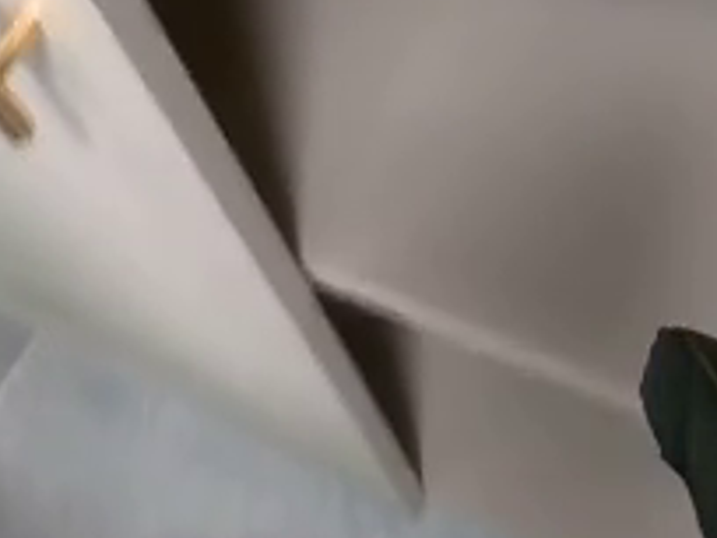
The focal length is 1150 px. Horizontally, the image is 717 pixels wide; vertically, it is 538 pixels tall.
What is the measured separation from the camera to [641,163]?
1.474 feet

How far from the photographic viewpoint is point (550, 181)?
1.499 ft

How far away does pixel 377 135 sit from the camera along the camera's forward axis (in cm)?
48.9

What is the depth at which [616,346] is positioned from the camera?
0.43 metres

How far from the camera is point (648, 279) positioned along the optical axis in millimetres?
430

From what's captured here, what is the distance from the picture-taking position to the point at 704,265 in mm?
427

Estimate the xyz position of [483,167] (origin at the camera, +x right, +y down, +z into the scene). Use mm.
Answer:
(45, -38, 468)

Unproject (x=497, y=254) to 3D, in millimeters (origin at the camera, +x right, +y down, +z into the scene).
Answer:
(49, -4, 451)

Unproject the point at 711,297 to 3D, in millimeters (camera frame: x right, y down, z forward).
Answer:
(117, 11, 423)

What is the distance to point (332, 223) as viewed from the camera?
18.80 inches

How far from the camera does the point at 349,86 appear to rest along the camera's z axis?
1.657 ft

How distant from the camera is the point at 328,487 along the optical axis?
2.929 ft
